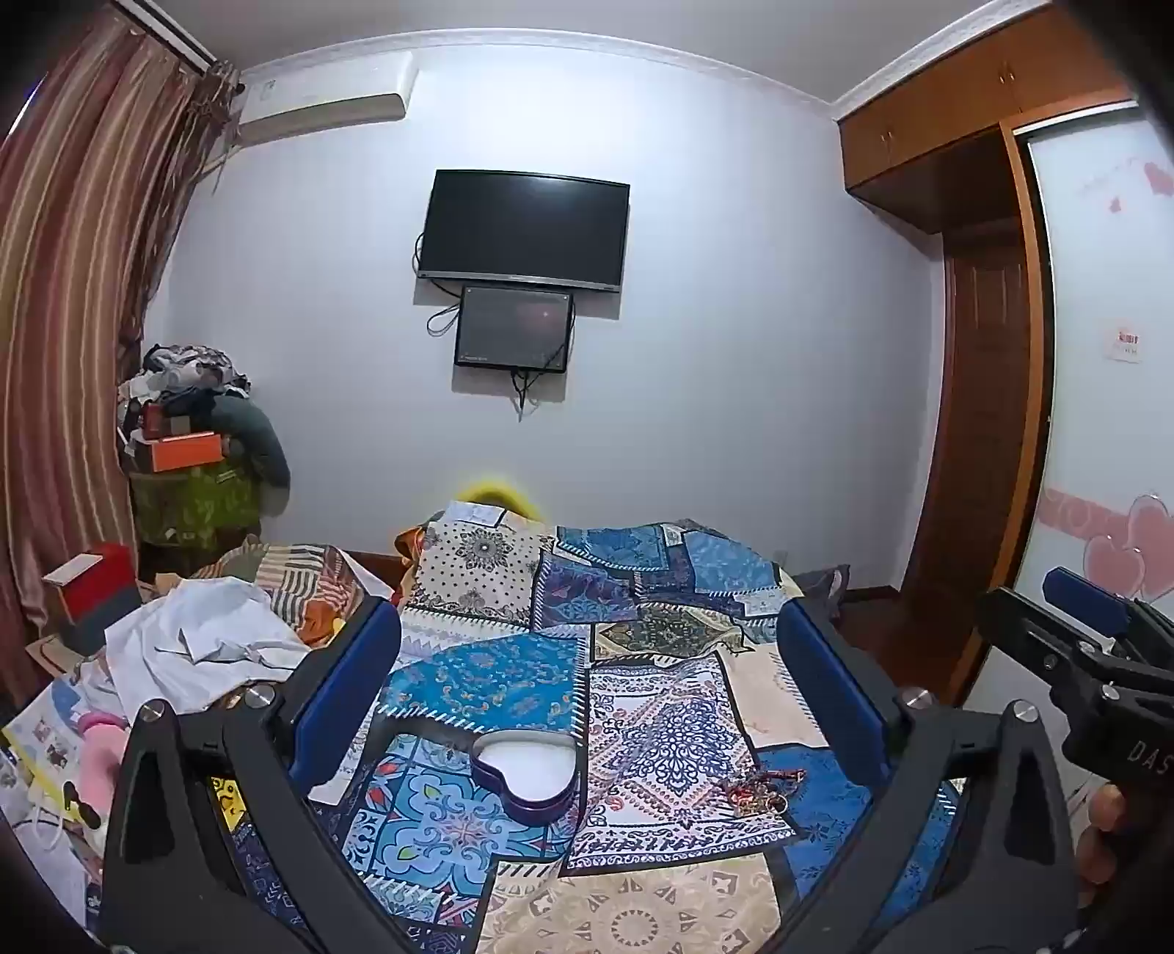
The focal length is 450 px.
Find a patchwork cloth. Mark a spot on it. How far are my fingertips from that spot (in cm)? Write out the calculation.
Where the fingertips would meet: pixel (588, 590), depth ≈ 13.1 cm
Patchwork cloth: pixel (475, 571), depth ≈ 78.3 cm
Forward = object depth − fingertip depth = 78.3 − 13.1 = 65.2 cm
Right of the fingertips ≈ -20.5 cm
Down from the fingertips ≈ 14.2 cm
Straight-line distance = √(forward² + right² + down²) = √(65.2² + (-20.5)² + 14.2²) = 69.8 cm
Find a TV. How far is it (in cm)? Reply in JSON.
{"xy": [491, 227], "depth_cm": 142.2}
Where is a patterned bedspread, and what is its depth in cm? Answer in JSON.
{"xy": [633, 641], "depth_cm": 64.0}
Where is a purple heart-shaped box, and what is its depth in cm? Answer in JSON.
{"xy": [527, 766], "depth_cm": 33.7}
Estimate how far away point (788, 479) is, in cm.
184.1
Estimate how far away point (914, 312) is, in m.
1.769
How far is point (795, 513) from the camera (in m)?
1.883
